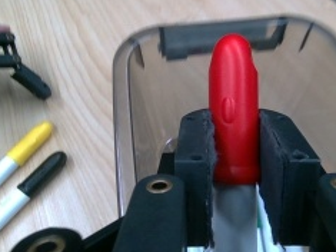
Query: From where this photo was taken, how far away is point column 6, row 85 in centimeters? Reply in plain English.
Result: The distance from the camera to point column 6, row 85 is 37 cm.
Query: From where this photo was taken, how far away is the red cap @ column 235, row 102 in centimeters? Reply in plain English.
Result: The distance from the camera to the red cap @ column 235, row 102 is 10 cm.
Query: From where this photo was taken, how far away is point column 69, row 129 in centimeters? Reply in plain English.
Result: The distance from the camera to point column 69, row 129 is 33 cm.
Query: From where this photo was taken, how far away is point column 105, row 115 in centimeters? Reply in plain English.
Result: The distance from the camera to point column 105, row 115 is 34 cm.
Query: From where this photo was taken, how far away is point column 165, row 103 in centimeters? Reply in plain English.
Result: The distance from the camera to point column 165, row 103 is 28 cm.
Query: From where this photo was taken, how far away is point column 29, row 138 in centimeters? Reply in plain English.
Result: The distance from the camera to point column 29, row 138 is 31 cm.
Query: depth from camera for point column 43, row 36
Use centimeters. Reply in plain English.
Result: From the look of it, point column 43, row 36 is 40 cm from the camera.
